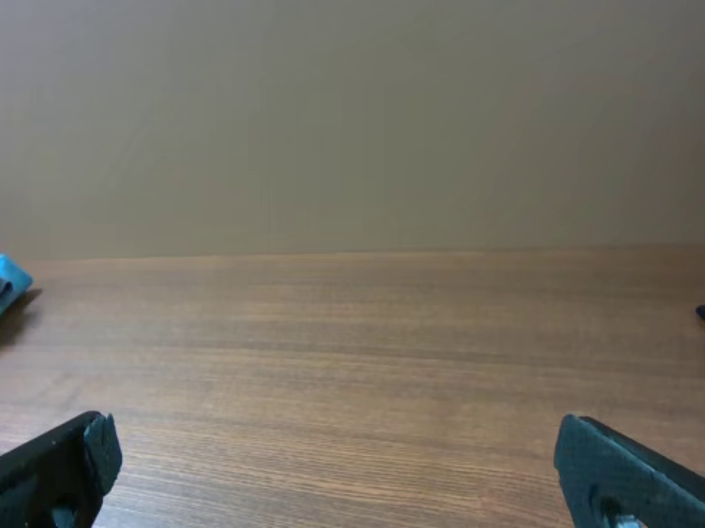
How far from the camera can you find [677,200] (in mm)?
528

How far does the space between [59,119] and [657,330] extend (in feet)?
2.52

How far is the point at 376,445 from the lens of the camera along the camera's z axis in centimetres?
33.9

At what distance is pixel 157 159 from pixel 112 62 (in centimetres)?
13.2

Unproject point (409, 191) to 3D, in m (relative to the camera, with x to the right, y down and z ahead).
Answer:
(0.069, -0.090, 0.592)

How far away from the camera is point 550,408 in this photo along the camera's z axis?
1.151 ft

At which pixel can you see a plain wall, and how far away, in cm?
(342, 119), 56.9 cm

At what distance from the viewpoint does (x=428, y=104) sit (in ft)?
1.77

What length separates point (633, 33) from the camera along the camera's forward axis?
46.6cm

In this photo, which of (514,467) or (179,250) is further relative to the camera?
(179,250)

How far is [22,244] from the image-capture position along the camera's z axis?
791 mm

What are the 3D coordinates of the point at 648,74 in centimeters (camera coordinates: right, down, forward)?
(29.5, -19.0, 48.0)

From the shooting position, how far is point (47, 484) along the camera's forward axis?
0.07 metres

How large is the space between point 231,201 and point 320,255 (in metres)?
0.15

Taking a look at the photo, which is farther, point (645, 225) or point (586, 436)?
point (645, 225)

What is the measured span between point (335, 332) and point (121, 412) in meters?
0.20

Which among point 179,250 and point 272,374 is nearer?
point 272,374

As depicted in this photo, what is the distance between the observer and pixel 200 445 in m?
0.36
